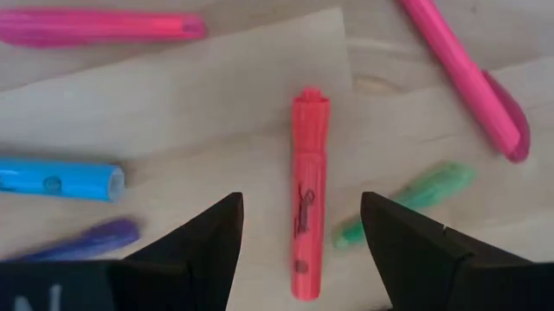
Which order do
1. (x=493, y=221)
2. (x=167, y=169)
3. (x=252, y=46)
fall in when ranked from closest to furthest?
(x=252, y=46)
(x=167, y=169)
(x=493, y=221)

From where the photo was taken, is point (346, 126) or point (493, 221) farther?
point (493, 221)

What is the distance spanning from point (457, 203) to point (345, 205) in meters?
0.069

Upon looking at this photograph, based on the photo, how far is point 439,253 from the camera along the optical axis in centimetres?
6.2

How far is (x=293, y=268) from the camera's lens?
0.163 m

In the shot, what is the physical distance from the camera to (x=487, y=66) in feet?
0.454

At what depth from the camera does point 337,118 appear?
0.144 m

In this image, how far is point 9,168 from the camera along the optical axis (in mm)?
129

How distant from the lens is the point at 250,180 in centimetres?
15.5

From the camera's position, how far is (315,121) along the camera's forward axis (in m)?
0.129

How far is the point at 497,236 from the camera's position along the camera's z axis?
17.9cm

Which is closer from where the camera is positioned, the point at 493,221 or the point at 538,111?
the point at 538,111

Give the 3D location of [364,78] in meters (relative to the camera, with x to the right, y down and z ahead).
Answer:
(0.042, -0.039, 0.138)

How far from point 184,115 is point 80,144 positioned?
0.056 m

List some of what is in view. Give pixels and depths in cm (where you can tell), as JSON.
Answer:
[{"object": "green marker", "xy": [407, 200]}, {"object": "orange-red marker", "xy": [308, 194], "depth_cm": 14.2}]

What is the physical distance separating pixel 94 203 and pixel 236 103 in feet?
0.324

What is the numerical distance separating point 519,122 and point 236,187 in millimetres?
151

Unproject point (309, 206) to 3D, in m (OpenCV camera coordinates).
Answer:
(0.015, 0.025, 0.145)
